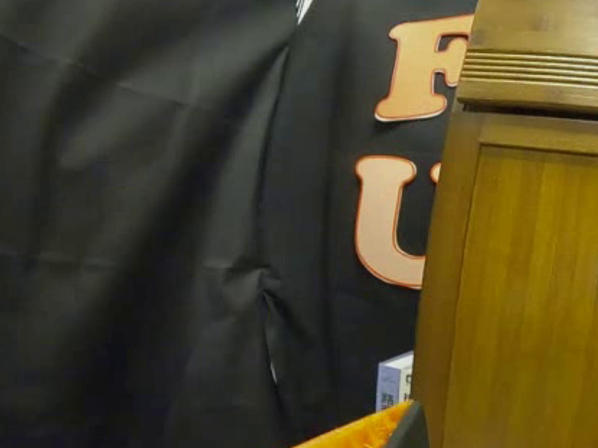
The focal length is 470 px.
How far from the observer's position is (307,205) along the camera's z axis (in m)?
1.174

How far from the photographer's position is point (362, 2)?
3.762 ft

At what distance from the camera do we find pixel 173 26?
1.021m

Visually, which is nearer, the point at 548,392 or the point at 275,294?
the point at 548,392

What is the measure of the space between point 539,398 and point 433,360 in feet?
0.330

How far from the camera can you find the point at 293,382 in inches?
46.92

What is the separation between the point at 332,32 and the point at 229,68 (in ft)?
0.995

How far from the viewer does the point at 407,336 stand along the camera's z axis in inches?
39.99

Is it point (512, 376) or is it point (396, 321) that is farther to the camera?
point (396, 321)

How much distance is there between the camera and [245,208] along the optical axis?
3.859ft

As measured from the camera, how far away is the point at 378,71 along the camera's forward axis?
107.2 cm

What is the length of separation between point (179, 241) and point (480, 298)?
2.773ft

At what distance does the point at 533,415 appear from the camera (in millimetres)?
333

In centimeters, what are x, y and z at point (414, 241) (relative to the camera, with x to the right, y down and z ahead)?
(25.1, 4.3, 98.4)

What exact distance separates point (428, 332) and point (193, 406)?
2.904ft

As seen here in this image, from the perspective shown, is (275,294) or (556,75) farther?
(275,294)

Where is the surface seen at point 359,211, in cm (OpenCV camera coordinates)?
(14.4, -3.5, 108.5)

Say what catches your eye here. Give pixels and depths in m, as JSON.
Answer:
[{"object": "small box", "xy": [394, 376], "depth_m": 0.653}]
